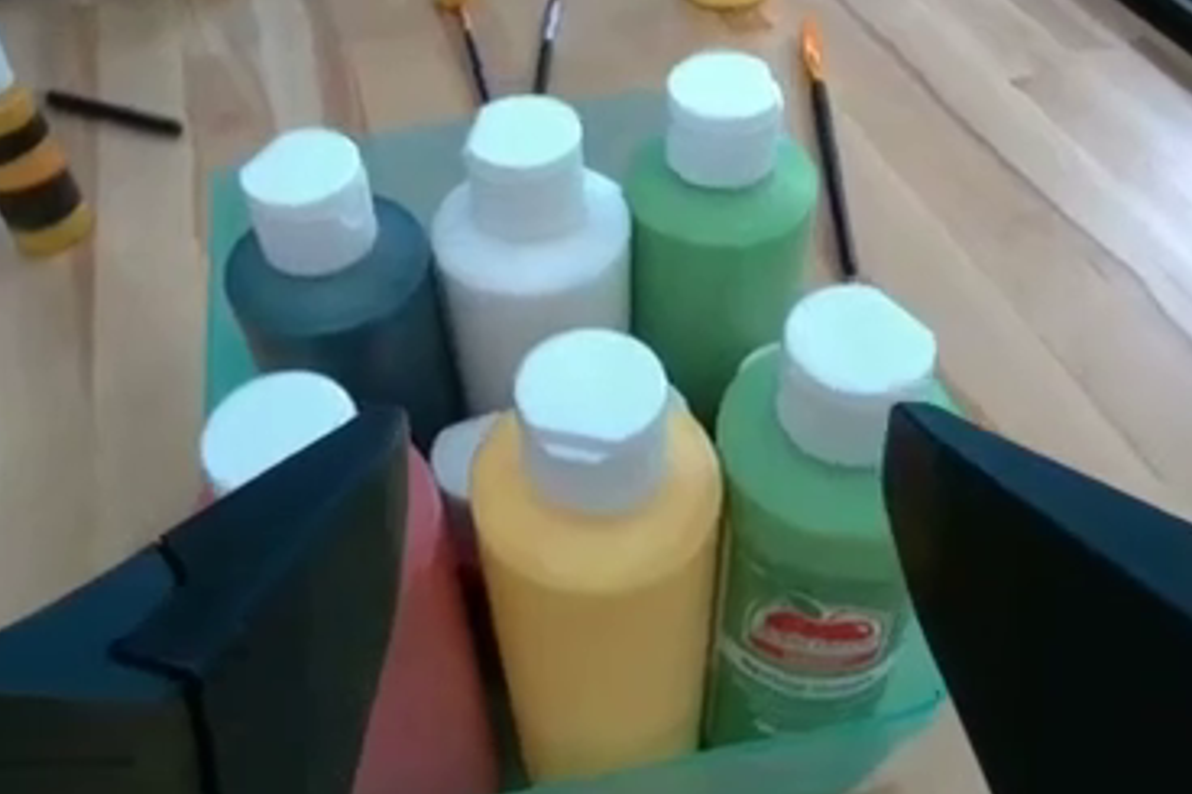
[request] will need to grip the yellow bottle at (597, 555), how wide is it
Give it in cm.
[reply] Maybe 4.5 cm.
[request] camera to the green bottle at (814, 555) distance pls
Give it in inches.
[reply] Roughly 7.9 in.
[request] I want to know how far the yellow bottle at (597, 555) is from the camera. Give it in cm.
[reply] It's 19.1 cm away.
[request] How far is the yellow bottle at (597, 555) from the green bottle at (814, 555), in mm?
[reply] ~43 mm
